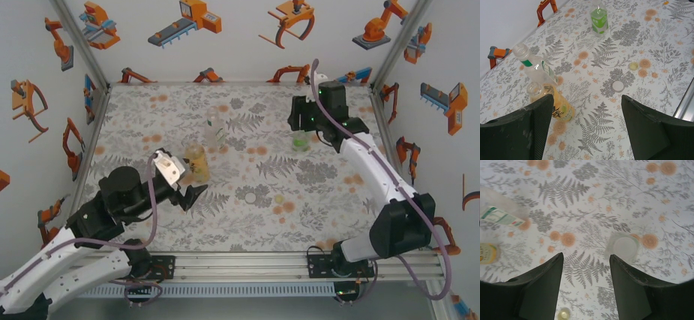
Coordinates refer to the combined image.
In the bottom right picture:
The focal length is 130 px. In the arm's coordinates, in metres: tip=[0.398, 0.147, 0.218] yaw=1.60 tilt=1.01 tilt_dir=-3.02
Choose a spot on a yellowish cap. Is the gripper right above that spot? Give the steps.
Yellowish cap: pixel (564, 314)
Going straight down, the gripper lands at: (599, 256)
Error right in the image ≈ -0.097 m
Error up in the image ≈ -0.154 m
Image right, in the arm's axes = (cos(yaw), sin(yaw)) = (cos(1.60), sin(1.60)) = (-0.029, 1.000)
Image up, in the arm's axes = (-sin(yaw), cos(yaw)) = (-1.000, -0.029)
Move = error right · image right + error up · image up = -0.097 · (-0.029, 1.000) + (-0.154) · (-1.000, -0.029) = (0.157, -0.093) m
Target = tip + move = (0.398, 0.147) + (0.157, -0.093) = (0.555, 0.054) m
Length of the move = √(0.157² + (-0.093)²) = 0.182 m
Lined up (within 0.02 m)? 0.182 ≥ 0.02, so no
